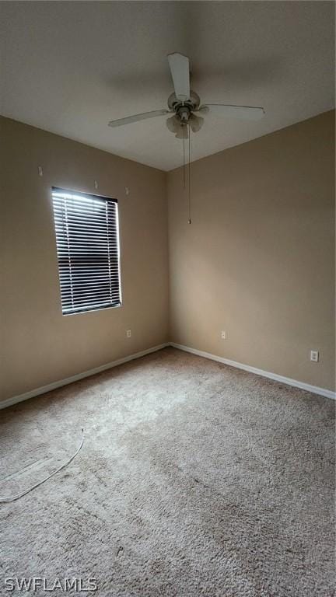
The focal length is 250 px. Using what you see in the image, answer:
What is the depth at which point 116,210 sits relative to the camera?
3168mm

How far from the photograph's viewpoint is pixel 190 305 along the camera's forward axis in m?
3.66

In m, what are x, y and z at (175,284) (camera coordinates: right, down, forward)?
(0.12, -0.21, 3.83)

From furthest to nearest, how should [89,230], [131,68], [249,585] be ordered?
1. [89,230]
2. [131,68]
3. [249,585]

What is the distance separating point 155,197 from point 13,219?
1936 millimetres

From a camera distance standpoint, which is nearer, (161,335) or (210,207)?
(210,207)

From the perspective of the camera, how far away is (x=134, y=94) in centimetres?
196

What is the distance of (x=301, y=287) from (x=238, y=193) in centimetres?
132

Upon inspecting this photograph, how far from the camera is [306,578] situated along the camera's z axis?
42.1 inches

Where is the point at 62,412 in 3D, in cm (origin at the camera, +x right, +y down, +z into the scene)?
(-99, 107, 230)

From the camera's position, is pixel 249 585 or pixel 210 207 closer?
pixel 249 585

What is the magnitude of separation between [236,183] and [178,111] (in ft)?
4.55

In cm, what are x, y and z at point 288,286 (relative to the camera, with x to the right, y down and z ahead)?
(130, -13, 264)

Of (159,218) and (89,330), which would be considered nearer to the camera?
(89,330)

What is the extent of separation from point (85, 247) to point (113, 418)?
6.22ft

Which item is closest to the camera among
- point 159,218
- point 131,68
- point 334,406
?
point 131,68

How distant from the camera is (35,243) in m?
2.49

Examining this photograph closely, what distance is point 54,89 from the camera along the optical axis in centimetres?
190

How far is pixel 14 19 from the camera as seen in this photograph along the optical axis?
53.4 inches

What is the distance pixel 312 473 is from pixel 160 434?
1073mm

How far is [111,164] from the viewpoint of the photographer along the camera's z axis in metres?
3.04

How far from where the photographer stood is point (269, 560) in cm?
113

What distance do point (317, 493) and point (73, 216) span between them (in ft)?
10.4
